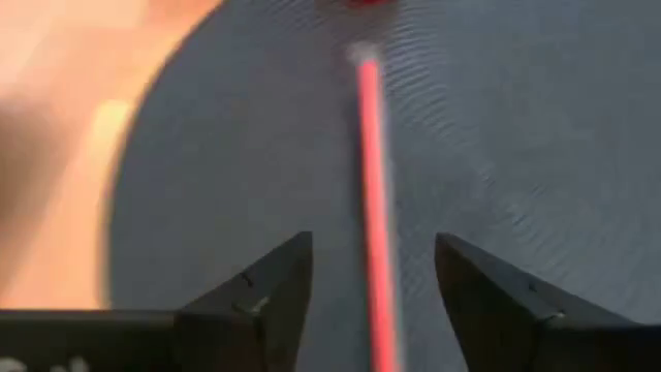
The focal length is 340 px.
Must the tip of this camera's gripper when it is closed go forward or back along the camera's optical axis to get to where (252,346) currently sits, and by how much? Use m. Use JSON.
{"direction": "back", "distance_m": 0.052}

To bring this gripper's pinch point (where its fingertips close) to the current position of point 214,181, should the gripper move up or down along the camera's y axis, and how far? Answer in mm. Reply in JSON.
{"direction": "up", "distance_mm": 23}

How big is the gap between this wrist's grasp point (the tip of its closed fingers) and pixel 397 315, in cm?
5.7

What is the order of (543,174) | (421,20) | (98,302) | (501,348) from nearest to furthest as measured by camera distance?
(501,348)
(98,302)
(543,174)
(421,20)

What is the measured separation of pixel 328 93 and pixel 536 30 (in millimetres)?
143

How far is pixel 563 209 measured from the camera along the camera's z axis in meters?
0.169

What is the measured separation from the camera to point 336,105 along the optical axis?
18.5 centimetres

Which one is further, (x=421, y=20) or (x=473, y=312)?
(x=421, y=20)

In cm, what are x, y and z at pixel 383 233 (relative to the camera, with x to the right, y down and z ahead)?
(2.4, 2.1, 16.1)

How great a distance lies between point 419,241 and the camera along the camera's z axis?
0.160 m

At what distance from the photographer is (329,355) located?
0.142 meters

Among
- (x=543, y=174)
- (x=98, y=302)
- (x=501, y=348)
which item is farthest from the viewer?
(x=543, y=174)

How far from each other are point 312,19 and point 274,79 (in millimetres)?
51

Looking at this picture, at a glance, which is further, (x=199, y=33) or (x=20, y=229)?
(x=199, y=33)

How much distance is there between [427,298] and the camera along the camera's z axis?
0.152 metres

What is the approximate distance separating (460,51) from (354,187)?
0.367 ft

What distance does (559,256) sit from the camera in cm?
16.0

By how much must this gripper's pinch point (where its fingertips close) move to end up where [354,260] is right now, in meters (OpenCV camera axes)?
(0.000, 0.014, 0.047)

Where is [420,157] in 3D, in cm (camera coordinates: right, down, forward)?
(4.6, -1.7, 17.7)

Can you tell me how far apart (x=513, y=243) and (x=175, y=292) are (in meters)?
0.160

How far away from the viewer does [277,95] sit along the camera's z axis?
18.6 centimetres

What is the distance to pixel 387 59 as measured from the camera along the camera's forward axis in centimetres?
19.8

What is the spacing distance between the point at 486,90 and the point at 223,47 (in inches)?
6.15

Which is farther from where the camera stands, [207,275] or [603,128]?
[603,128]

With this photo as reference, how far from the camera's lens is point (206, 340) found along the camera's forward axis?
0.042 metres

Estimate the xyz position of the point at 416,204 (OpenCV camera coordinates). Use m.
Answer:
(0.042, 0.007, 0.167)

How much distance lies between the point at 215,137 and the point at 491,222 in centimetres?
14.7
